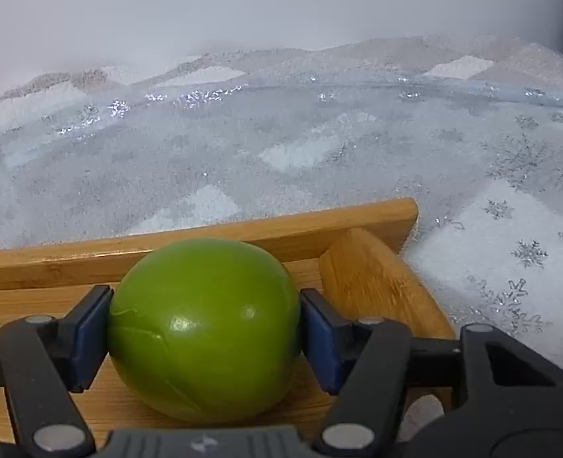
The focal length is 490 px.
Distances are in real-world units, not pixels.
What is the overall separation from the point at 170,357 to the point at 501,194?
0.202 m

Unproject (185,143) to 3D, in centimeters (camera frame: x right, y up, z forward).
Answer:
(-6.2, 5.6, 31.6)

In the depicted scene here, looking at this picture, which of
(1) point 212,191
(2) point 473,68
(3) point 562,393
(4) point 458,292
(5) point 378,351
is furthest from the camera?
(2) point 473,68

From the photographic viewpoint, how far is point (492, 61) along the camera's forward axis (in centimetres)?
40.2

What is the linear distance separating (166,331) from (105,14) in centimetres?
45.6

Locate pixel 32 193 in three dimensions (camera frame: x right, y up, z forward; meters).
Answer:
(-0.158, 0.020, 0.287)

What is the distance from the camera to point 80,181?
0.292 metres

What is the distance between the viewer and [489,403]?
0.222ft

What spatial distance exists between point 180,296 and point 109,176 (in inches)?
7.96

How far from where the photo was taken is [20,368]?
73 mm

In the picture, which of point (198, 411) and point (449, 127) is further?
point (449, 127)

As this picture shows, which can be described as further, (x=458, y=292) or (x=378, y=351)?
(x=458, y=292)

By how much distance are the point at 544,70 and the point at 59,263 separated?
411 mm

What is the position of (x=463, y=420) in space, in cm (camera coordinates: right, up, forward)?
(2.7, -2.8, 6.4)

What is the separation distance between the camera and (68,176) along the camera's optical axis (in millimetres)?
299

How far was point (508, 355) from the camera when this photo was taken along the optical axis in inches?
3.37

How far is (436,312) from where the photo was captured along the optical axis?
15.0 centimetres

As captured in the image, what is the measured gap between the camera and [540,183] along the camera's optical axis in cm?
25.2

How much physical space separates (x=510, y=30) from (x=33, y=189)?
512 millimetres

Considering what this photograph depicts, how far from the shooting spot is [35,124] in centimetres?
36.2

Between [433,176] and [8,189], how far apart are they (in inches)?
10.52

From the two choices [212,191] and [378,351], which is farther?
[212,191]

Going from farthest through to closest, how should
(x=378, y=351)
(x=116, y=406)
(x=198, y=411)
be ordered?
(x=116, y=406), (x=198, y=411), (x=378, y=351)
